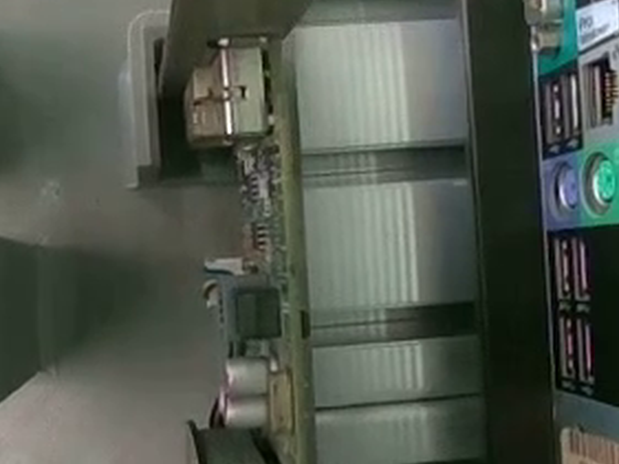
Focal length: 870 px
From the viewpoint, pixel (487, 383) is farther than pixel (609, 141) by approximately 2.8 cm.
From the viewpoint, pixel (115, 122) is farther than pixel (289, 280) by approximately 6.9 cm.
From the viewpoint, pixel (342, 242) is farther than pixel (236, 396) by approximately 7.9 cm.
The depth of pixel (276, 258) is 13.9 cm.
